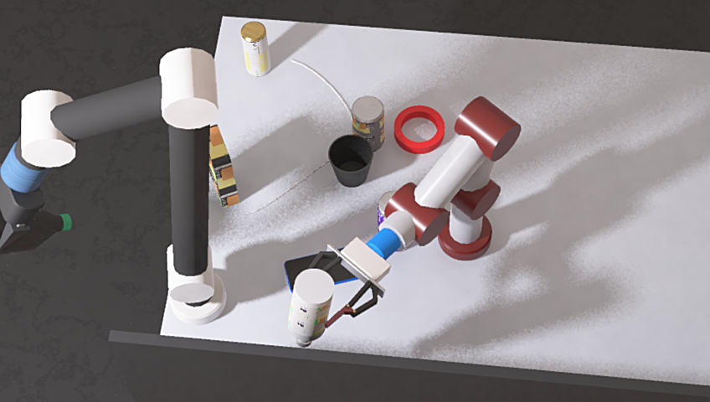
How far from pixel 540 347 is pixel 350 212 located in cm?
47.3

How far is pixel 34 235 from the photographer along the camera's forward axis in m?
2.430

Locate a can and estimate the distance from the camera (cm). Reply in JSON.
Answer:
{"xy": [255, 48], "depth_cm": 291.0}

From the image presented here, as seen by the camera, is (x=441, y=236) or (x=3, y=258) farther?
(x=3, y=258)

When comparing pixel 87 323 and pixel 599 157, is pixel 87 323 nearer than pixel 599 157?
No

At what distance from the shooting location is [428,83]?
2982 millimetres

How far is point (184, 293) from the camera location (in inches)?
102.76

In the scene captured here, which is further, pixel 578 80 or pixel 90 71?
pixel 90 71

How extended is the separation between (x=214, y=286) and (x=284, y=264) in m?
0.148

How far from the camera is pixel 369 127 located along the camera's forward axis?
2811mm

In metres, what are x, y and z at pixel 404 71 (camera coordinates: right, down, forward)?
(0.107, -0.278, 2.999)

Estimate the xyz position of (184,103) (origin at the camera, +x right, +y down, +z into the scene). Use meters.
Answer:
(-0.253, -0.145, 2.070)

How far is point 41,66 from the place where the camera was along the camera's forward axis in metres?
3.925

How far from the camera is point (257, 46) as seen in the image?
9.528ft

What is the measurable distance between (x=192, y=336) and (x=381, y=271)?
45.6cm

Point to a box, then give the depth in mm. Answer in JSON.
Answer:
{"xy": [222, 169], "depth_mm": 2719}

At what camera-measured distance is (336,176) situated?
9.310 feet

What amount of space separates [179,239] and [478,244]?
2.031 ft

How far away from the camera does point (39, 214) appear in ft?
8.016
